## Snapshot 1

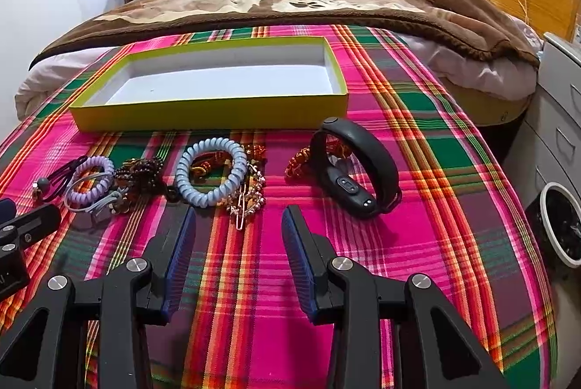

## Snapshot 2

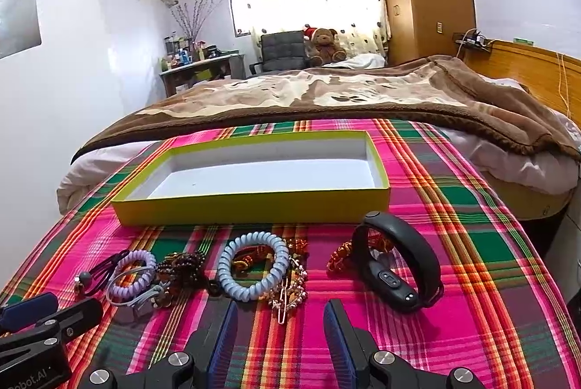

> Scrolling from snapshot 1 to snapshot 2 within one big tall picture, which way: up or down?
up
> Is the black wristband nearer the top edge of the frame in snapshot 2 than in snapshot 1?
no
